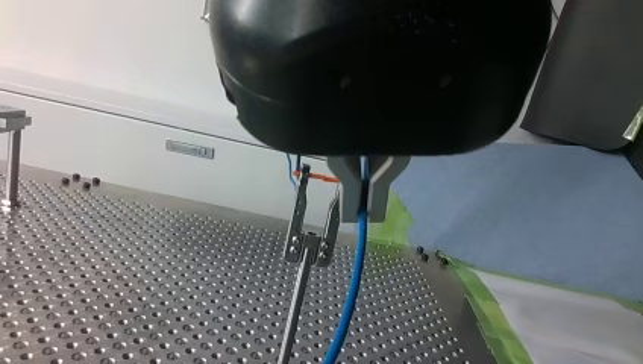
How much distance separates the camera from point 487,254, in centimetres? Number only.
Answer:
88.6
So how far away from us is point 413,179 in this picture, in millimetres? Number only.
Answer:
1057
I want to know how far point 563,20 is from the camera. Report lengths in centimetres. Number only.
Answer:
122.1
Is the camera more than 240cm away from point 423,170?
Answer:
Nope.
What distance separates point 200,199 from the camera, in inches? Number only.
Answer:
46.4
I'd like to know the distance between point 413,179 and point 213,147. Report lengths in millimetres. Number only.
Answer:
496
